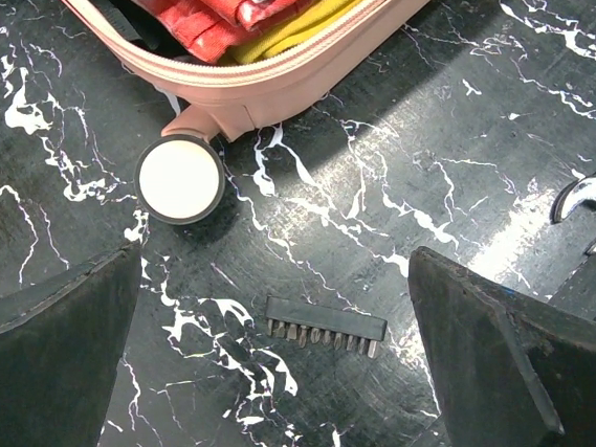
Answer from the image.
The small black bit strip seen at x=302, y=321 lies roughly 15 cm from the fingertips.
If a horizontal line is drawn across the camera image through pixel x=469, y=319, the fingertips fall above it.
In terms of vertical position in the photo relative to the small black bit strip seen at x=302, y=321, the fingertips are further up.
